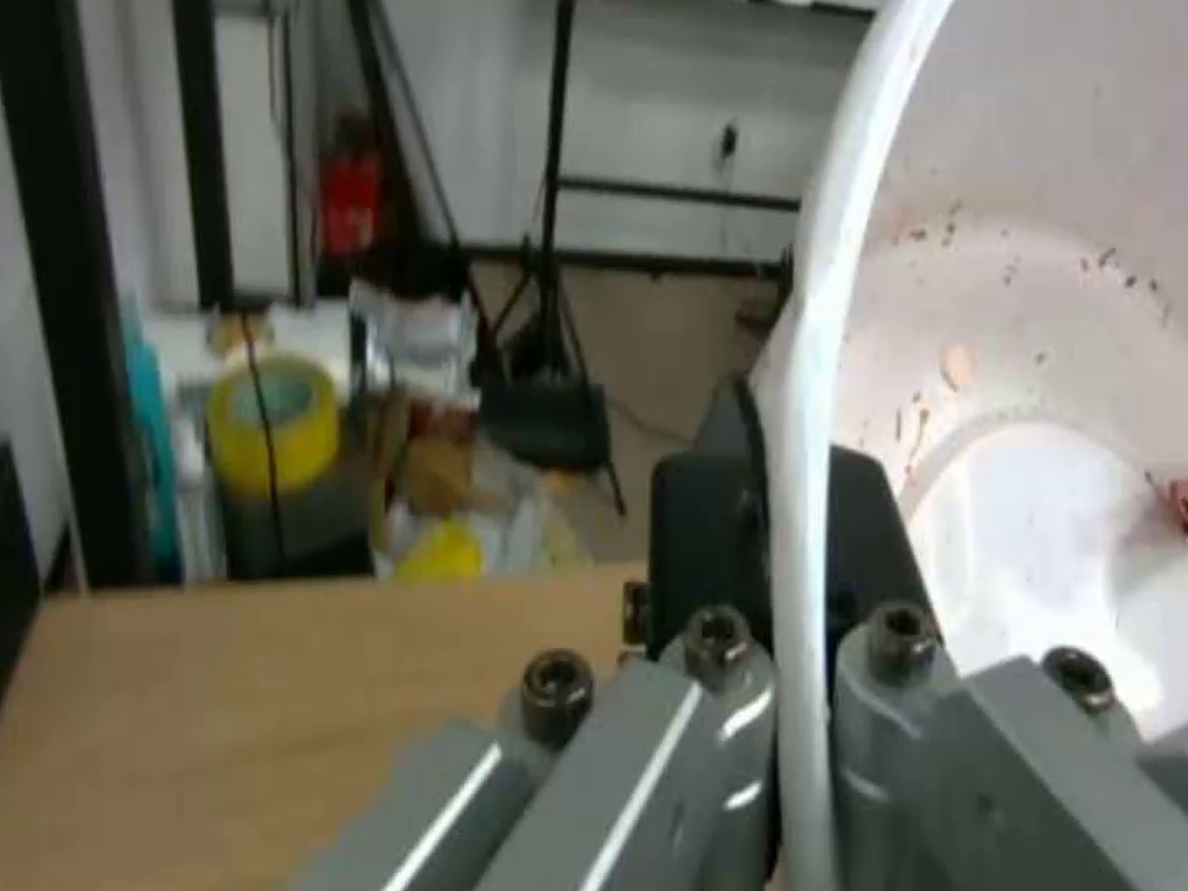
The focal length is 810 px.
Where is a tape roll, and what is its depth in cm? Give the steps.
Location: (299, 392)
Edge pixels: (264, 358), (283, 491)
Apparent span = sqrt((283 - 264)^2 + (491 - 358)^2) = 134 px
Real span: about 14.2 cm
Depth = focal length * real span / apparent span = 810 * 14.2 / 134 = 85.8 cm
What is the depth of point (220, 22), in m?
1.369
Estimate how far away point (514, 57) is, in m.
2.466
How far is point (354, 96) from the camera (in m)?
2.359
